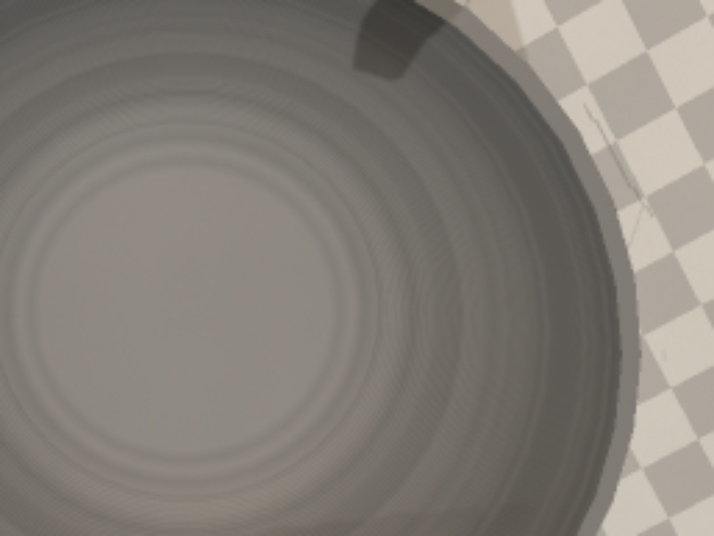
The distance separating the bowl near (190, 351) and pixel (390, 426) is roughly 4 centimeters.
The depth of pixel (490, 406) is 19 centimeters.
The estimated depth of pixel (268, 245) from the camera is 20 centimeters.
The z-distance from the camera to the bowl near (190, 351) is 20 centimeters.
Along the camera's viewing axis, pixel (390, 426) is 20 centimeters out.
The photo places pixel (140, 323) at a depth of 20 centimeters.
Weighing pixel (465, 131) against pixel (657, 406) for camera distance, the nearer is pixel (465, 131).
